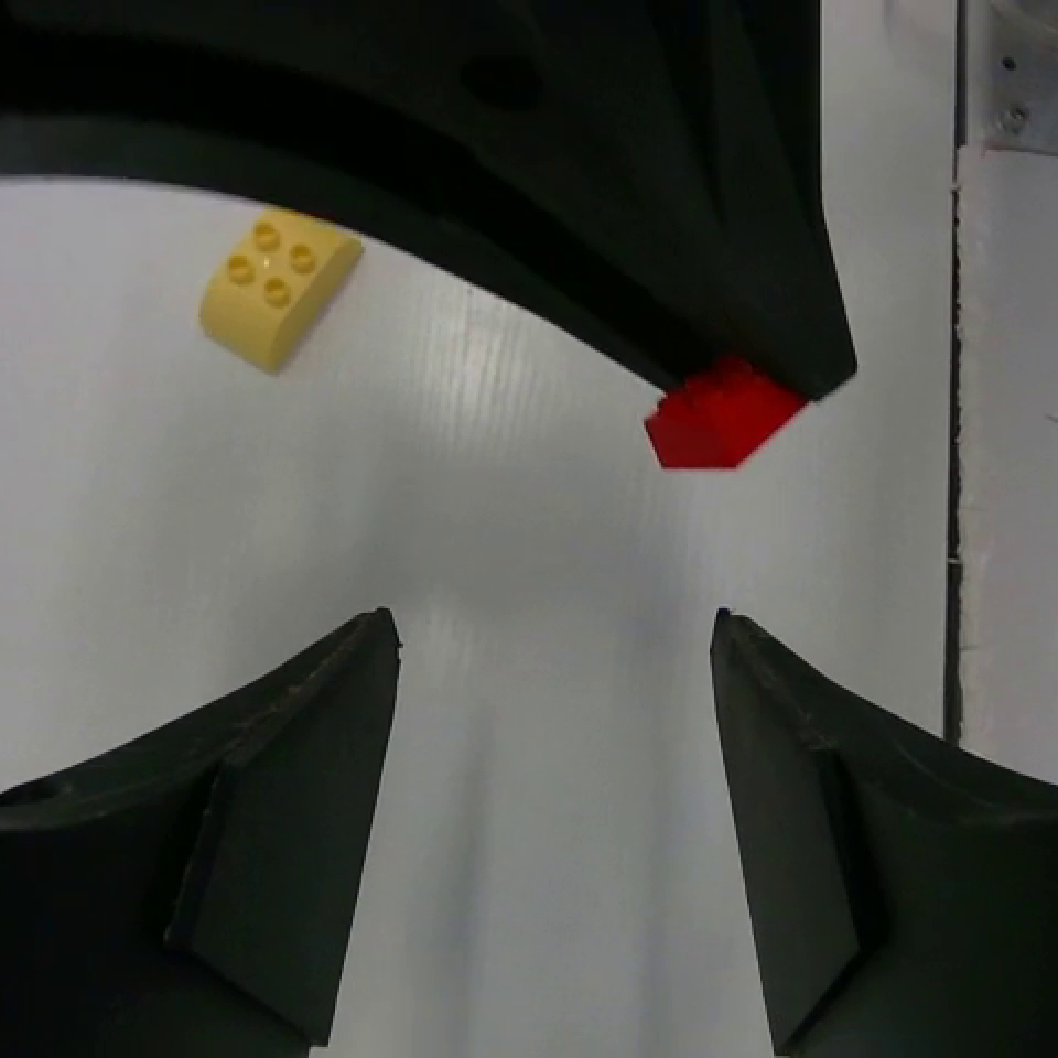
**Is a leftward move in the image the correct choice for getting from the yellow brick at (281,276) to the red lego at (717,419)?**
no

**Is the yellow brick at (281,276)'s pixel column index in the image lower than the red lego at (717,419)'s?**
yes

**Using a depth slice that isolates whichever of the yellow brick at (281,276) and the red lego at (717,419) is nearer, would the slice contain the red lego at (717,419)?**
yes

